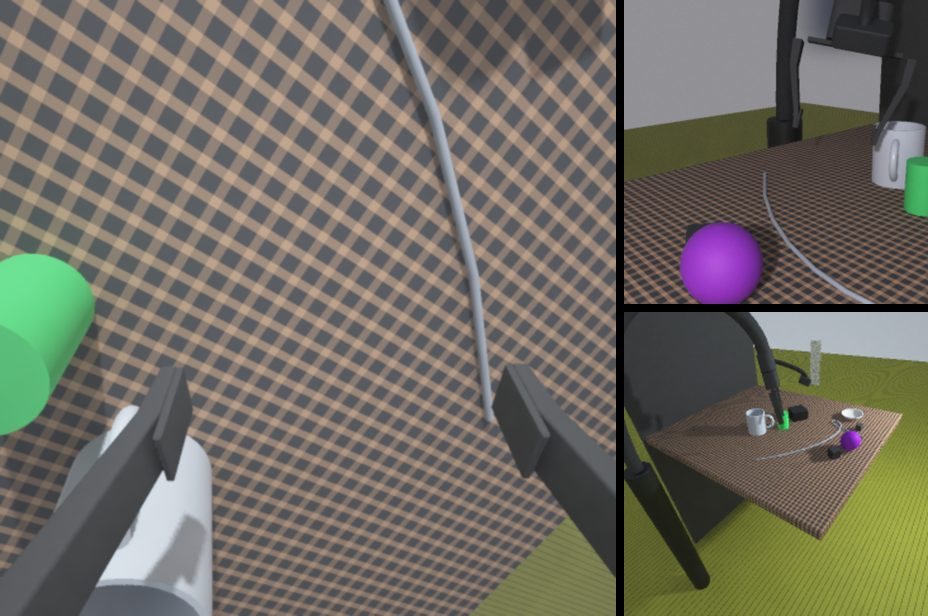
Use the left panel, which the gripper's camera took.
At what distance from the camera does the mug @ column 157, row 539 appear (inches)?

Somewhere near 6.8 inches.

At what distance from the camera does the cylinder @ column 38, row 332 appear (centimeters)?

I'd estimate 14.5 centimeters.

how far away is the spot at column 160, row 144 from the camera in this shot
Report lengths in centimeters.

The spot at column 160, row 144 sits about 18.0 centimeters away.

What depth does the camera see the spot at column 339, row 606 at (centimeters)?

That's 32.1 centimeters.

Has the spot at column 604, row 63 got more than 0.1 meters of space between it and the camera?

Yes.

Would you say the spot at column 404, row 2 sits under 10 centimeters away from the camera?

No.

